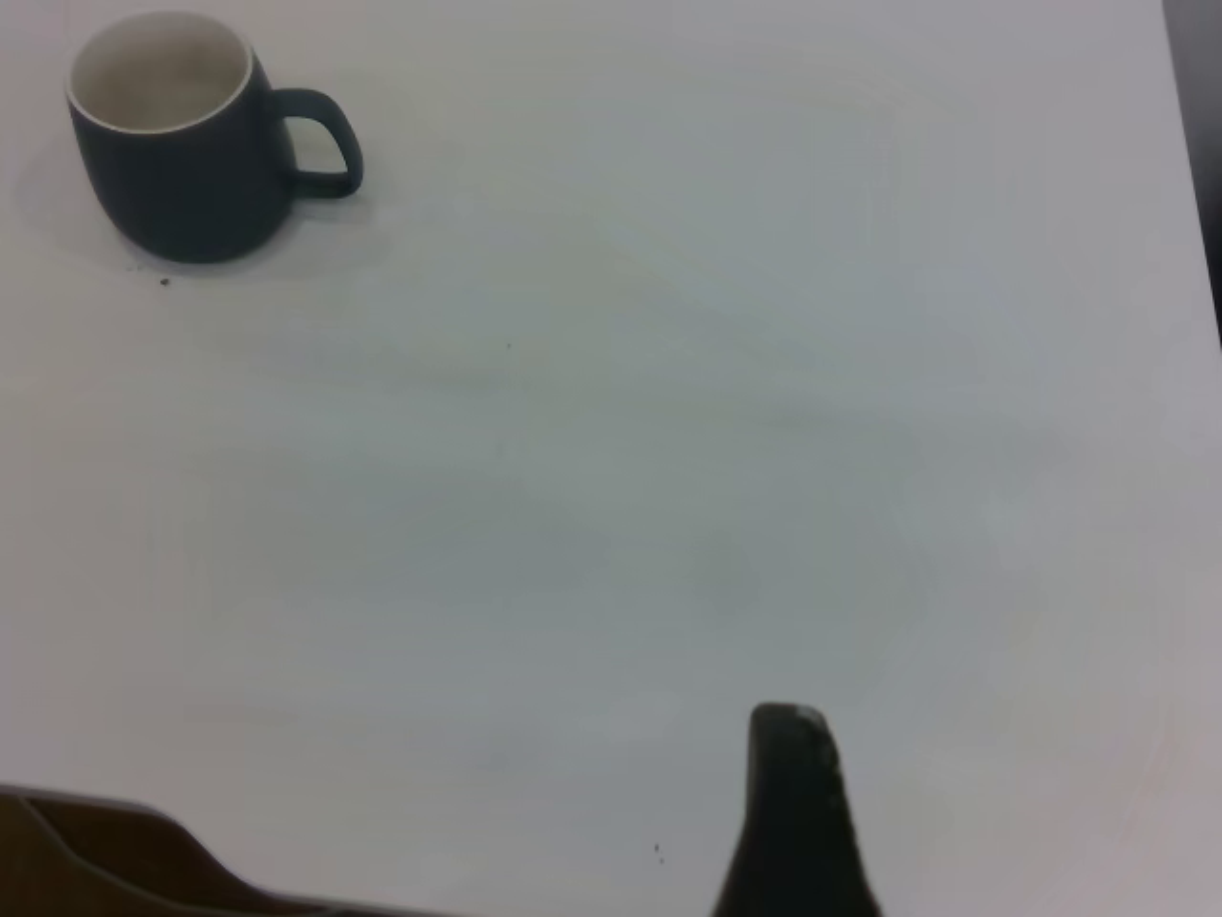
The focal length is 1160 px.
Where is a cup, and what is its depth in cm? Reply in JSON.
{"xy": [188, 136], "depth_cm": 50.0}
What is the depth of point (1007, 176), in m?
0.618
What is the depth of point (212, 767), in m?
0.463
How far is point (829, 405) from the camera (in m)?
0.549
